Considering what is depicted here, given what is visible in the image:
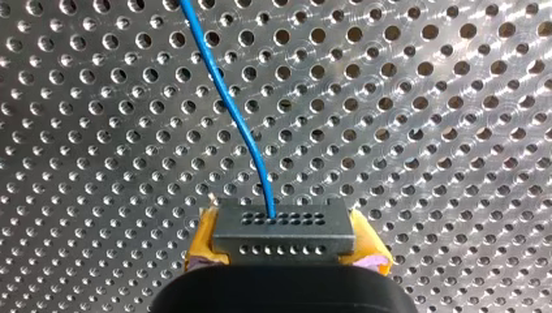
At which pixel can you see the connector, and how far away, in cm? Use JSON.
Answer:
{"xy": [283, 228], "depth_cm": 11.3}

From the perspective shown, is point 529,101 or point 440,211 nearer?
point 529,101

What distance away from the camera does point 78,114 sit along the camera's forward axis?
0.25 meters

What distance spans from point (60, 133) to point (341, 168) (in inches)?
7.39

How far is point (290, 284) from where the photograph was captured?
81 millimetres

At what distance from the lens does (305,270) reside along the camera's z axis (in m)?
0.09

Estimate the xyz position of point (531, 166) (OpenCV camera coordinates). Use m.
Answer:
(0.159, -0.001, 0.246)

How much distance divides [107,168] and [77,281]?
0.12 metres

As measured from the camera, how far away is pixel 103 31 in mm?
227

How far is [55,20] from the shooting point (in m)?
0.23

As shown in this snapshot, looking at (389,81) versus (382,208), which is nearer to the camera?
(389,81)

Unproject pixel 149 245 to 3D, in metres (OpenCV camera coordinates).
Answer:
(-0.100, 0.061, 0.306)

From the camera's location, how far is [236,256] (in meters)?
0.12

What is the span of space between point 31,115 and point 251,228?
0.706 ft

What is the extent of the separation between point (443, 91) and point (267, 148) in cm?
11.1

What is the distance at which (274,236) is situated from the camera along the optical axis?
0.363ft

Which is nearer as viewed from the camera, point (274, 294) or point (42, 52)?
point (274, 294)

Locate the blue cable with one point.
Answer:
[236, 110]

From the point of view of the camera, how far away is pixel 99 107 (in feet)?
0.84
